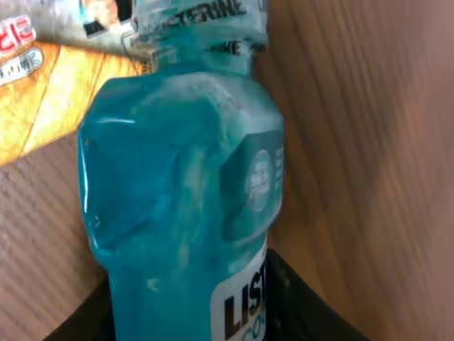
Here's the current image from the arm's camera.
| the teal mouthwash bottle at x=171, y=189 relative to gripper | 0.1in to the left / 1.7in up / 0.8in back |
